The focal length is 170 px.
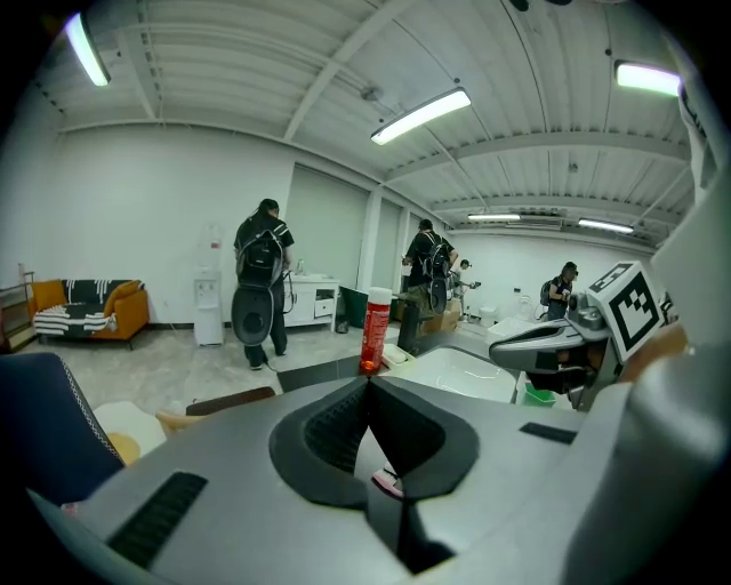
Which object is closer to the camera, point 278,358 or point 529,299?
point 278,358

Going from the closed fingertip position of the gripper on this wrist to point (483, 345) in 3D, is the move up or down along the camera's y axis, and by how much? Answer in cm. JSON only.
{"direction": "down", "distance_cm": 18.8}

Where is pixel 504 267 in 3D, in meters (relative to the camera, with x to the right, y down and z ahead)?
(3.523, -0.621, 3.773)

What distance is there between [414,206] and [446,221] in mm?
1248

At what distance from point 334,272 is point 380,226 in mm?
1477

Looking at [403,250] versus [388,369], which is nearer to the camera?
[388,369]

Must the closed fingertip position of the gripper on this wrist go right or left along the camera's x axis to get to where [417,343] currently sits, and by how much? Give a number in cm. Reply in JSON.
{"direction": "right", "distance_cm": 18.2}

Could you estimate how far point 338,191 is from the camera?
2.837 m

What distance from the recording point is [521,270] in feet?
11.314

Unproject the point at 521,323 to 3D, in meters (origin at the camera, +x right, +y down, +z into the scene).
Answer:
(2.203, 0.462, 1.980)

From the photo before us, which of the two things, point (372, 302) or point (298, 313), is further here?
point (298, 313)

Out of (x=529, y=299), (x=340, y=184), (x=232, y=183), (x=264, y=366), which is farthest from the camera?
(x=529, y=299)

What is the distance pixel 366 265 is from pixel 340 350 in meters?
1.814

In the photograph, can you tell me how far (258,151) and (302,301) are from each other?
7.340 ft

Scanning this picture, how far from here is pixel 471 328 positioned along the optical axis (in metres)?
3.544

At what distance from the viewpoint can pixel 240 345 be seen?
166.7 cm

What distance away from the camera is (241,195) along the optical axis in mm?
1815

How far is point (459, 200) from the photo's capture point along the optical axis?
347.0cm

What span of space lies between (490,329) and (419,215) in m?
3.419

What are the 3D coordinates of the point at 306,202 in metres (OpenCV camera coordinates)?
(-0.988, -1.436, 2.513)

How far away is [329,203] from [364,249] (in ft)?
3.540

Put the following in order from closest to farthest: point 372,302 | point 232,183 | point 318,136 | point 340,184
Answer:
1. point 372,302
2. point 232,183
3. point 318,136
4. point 340,184

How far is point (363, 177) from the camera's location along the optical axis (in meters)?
2.954

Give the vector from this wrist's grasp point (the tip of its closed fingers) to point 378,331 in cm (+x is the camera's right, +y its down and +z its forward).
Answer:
(1.8, 4.5, 30.5)

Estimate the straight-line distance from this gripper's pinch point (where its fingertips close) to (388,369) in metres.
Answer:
0.374

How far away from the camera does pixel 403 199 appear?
3.668 meters

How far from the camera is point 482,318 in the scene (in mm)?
4022
